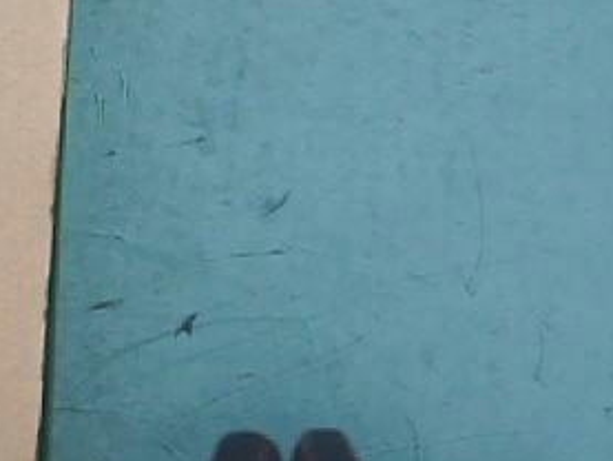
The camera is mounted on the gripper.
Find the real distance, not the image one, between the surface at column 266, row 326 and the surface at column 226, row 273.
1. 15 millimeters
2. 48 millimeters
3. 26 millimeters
1. 15 millimeters
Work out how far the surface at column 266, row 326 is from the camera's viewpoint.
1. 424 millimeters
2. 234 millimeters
2. 234 millimeters
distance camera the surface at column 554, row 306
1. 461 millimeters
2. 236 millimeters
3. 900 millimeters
2. 236 millimeters
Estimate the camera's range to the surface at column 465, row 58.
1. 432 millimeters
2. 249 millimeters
2. 249 millimeters
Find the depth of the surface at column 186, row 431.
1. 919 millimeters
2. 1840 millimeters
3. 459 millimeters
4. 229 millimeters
4. 229 millimeters
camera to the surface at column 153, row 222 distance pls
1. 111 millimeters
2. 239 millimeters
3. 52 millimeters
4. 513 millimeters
2. 239 millimeters
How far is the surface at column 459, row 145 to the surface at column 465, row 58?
21 millimeters.
